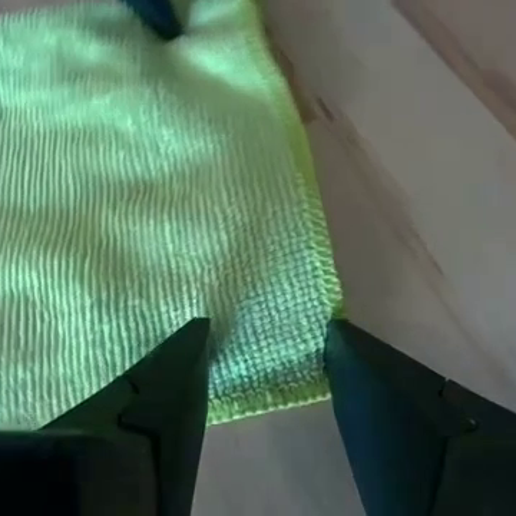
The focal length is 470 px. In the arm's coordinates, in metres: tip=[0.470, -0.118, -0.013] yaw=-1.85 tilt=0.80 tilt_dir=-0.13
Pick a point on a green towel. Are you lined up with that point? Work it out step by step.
Green towel: pixel (45, 187)
Where the gripper would land, going straight down: (277, 343)
Offset right in the picture ≈ -0.066 m
Offset up in the picture ≈ 0.049 m
Picture right, in the arm's axes = (cos(yaw), sin(yaw)) = (cos(-1.85), sin(-1.85)) = (-0.276, -0.961)
Picture up, in the arm's axes = (-sin(yaw), cos(yaw)) = (0.961, -0.276)
Move = offset right · picture right + offset up · picture up = -0.066 · (-0.276, -0.961) + 0.049 · (0.961, -0.276) = (0.065, 0.050) m
Goal = tip + move = (0.470, -0.118) + (0.065, 0.050) = (0.535, -0.068) m
Length of the move = √(0.065² + 0.050²) = 0.082 m
Lined up (within 0.02 m)? 0.082 ≥ 0.02, so no
